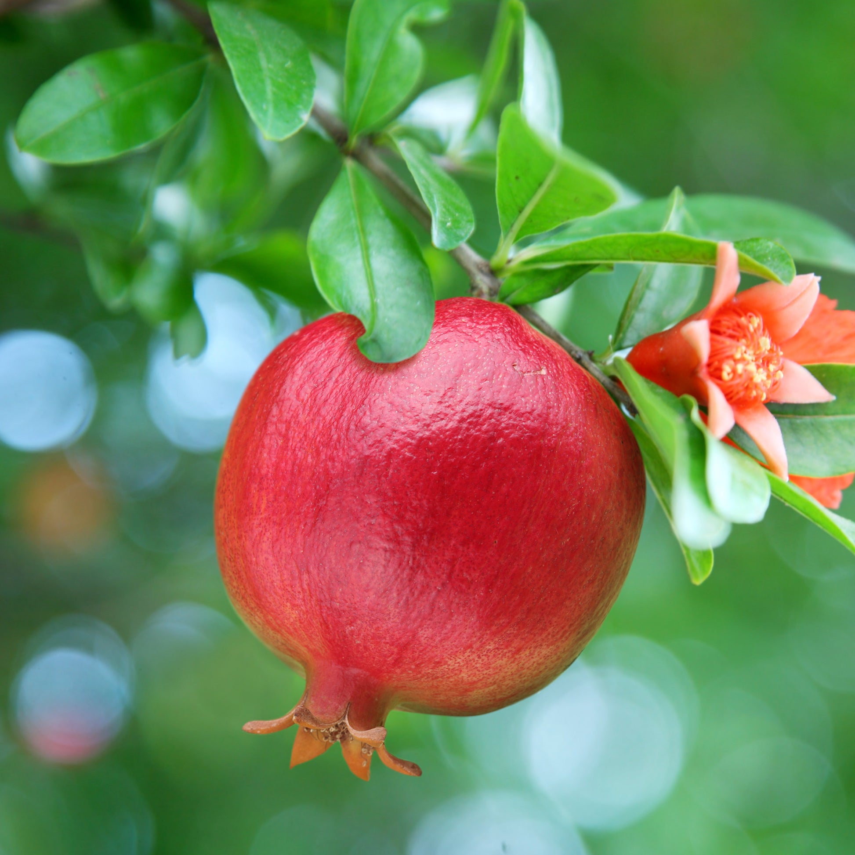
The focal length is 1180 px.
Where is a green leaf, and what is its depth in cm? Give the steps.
Position in the image: (654, 252)
Opposite edges: (523, 250), (790, 260)
Span in the image = √((790 - 523)² + (260 - 250)²) = 267 px
True span ≈ 4.8 cm
Distance from the camera = focal length × true span / span in the image = 1180 × 4.8 / 267 = 21.2 cm
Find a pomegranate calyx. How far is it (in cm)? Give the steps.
Position in the image: (331, 735)
Opposite edges: (247, 722), (420, 769)
Span in the image = √((420 - 247)² + (769 - 722)²) = 179 px
True span ≈ 3.4 cm
Distance from the camera = focal length × true span / span in the image = 1180 × 3.4 / 179 = 22.4 cm
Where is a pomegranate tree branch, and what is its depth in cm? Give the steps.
Position in the image: (463, 251)
Opposite edges: (312, 110), (633, 412)
Span in the image = √((633 - 312)² + (412 - 110)²) = 441 px
True span ≈ 9.5 cm
Distance from the camera = focal length × true span / span in the image = 1180 × 9.5 / 441 = 25.4 cm
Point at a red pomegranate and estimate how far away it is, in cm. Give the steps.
Position in the image: (424, 520)
Opposite edges: (253, 732), (561, 352)
Span in the image = √((561 - 253)² + (732 - 352)²) = 489 px
True span ≈ 8.8 cm
Distance from the camera = focal length × true span / span in the image = 1180 × 8.8 / 489 = 21.2 cm
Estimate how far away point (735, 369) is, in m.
0.210
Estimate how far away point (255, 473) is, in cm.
21.9
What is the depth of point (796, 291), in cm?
21.4
